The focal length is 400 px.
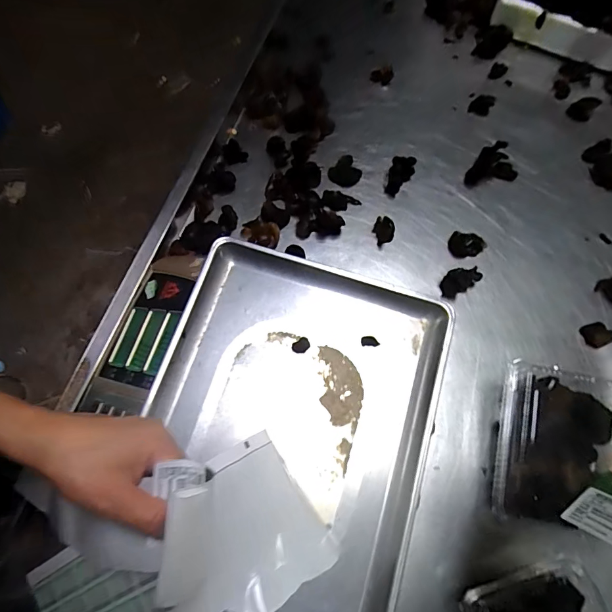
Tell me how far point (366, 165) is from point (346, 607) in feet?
1.73

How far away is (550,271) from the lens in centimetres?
56.2

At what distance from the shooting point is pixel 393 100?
64.2cm

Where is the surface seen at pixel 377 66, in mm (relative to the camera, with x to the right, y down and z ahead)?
(110, -378, 685)

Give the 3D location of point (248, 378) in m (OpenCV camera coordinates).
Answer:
(-0.054, 0.068, 0.359)

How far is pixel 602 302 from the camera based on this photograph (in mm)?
548

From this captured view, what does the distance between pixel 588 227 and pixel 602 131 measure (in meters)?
0.18

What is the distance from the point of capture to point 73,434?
0.23m

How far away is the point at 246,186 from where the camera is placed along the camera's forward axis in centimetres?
58.4

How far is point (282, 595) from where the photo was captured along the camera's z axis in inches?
10.29

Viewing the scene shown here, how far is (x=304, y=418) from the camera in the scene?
352 mm

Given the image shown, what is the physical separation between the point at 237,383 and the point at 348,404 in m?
0.10

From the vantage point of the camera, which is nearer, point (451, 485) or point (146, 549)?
point (146, 549)

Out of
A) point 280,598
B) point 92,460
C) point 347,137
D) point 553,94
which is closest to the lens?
point 92,460

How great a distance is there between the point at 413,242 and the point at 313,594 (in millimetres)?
427

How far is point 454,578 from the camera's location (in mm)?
413

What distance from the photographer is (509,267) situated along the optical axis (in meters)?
0.56

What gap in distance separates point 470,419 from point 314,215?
0.32 m

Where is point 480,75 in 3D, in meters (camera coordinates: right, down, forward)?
(0.269, -0.354, 0.683)

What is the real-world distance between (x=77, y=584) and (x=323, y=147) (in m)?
0.58

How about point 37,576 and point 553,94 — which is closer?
point 37,576

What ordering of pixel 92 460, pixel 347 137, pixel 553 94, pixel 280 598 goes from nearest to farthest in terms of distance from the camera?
pixel 92 460, pixel 280 598, pixel 347 137, pixel 553 94
